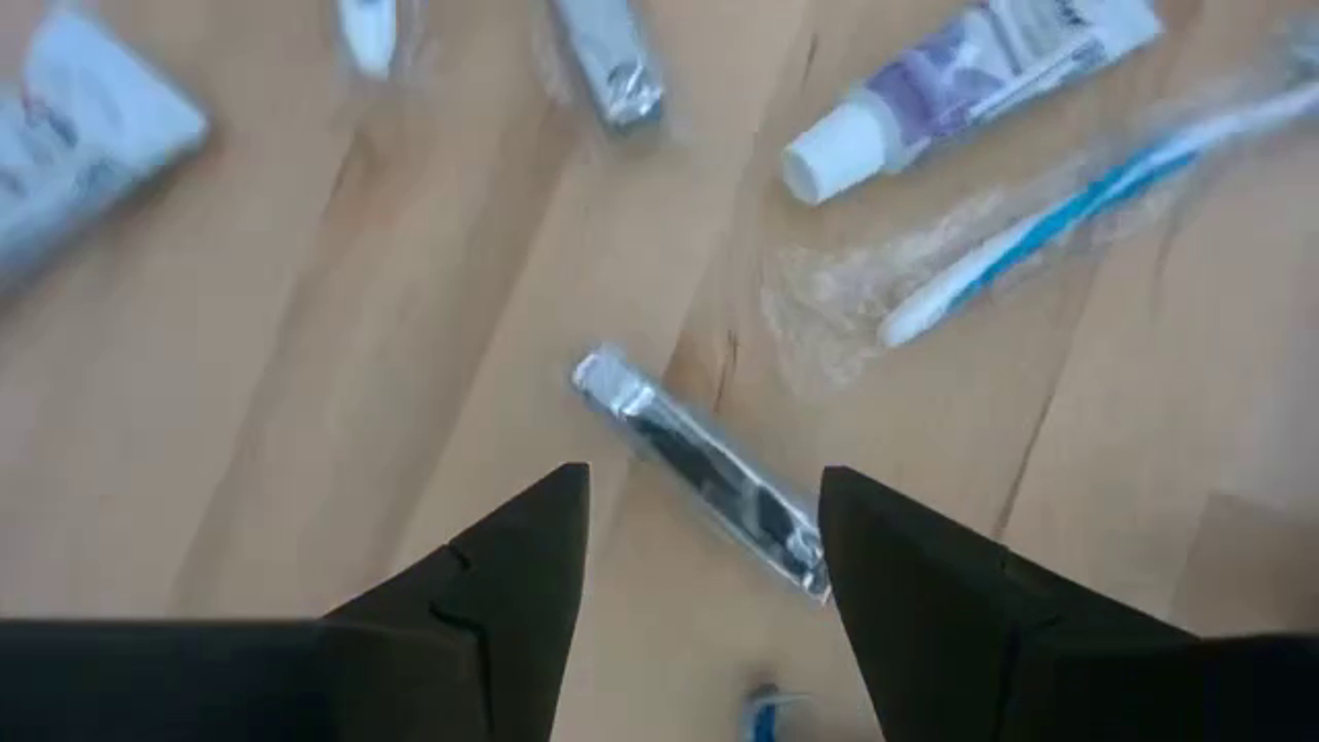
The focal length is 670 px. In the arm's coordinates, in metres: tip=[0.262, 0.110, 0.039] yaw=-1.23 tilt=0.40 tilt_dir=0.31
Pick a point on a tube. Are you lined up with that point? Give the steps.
Tube: at (1015, 48)
Where the gripper would land: (695, 462)
Error right in the picture ≈ 0.073 m
Error up in the picture ≈ 0.096 m
Picture right, in the arm's axes = (cos(yaw), sin(yaw)) = (cos(-1.23), sin(-1.23)) = (0.334, -0.942)
Picture up, in the arm's axes = (-sin(yaw), cos(yaw)) = (0.942, 0.334)
Move = error right · picture right + error up · picture up = 0.073 · (0.334, -0.942) + 0.096 · (0.942, 0.334) = (0.115, -0.037) m
New position = tip + move = (0.262, 0.110) + (0.115, -0.037) = (0.377, 0.073) m
Distance to move = √(0.115² + (-0.037)²) = 0.121 m
Lined up (within 0.02 m)? 0.121 ≥ 0.02, so no
